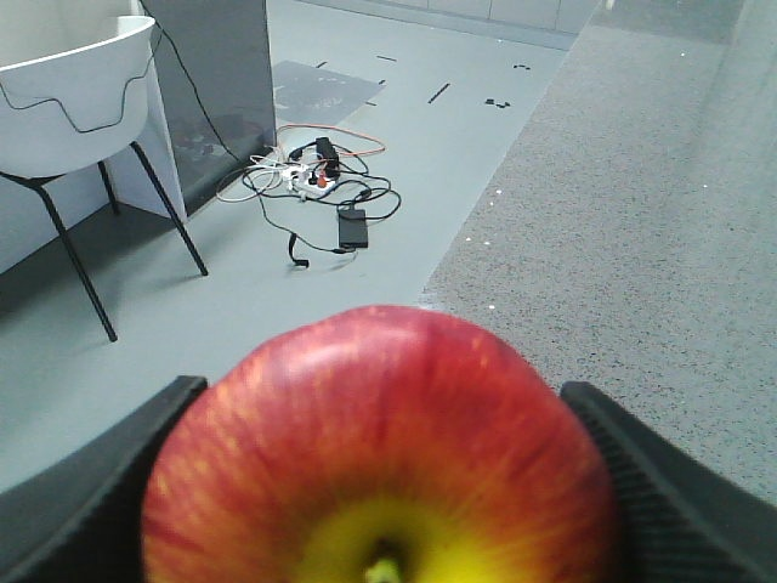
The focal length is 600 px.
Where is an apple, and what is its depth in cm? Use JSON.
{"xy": [384, 443], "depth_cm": 8.5}
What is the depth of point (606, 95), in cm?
105.8
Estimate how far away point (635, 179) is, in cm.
83.8
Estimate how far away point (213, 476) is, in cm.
8.5
